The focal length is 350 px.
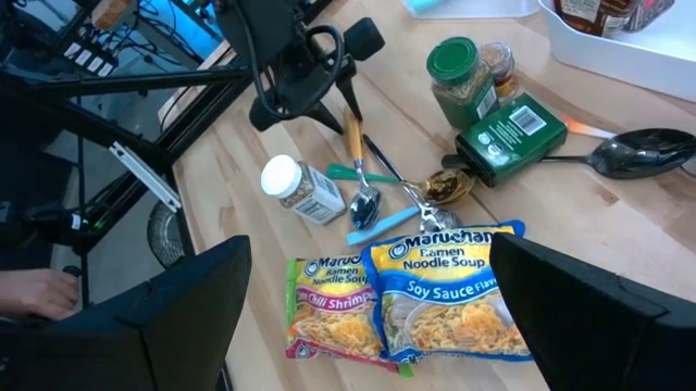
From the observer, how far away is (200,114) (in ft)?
2.15

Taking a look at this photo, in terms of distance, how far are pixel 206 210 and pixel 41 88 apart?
0.28 metres

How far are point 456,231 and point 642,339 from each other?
25.9cm

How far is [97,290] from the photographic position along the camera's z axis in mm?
2212

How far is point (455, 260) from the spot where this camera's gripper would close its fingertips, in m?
0.21

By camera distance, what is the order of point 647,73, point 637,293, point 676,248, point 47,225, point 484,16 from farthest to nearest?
point 47,225 > point 484,16 > point 647,73 > point 676,248 > point 637,293

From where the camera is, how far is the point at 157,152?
65.0cm

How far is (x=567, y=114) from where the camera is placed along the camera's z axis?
0.34 meters

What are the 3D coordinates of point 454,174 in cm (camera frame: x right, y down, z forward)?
(10.5, -1.8, 34.6)

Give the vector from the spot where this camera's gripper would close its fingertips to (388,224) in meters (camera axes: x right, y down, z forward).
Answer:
(0.036, 0.016, 0.282)

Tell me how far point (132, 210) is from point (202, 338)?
754mm

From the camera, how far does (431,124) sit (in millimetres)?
419

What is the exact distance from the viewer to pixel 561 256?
91 mm

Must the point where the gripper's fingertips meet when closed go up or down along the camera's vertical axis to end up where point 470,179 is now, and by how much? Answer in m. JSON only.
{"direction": "up", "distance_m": 0.032}

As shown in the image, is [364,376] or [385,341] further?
[364,376]

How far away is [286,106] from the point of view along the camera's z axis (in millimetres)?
377

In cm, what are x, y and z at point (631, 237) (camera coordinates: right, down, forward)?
(23.2, 3.6, 28.5)

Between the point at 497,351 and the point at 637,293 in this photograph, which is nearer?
the point at 637,293

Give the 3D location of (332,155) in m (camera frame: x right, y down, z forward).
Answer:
(-0.019, -0.050, 0.479)

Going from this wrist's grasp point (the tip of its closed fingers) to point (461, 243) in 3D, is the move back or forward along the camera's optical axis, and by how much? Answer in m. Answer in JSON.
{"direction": "forward", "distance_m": 0.200}

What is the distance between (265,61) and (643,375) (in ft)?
1.09

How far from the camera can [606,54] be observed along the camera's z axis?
0.31m

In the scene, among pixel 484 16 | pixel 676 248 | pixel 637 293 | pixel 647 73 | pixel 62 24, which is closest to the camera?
pixel 637 293

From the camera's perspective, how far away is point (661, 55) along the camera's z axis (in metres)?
0.28

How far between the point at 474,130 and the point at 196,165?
49.1cm

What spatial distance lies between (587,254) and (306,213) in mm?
273

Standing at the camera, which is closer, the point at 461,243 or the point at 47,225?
the point at 461,243
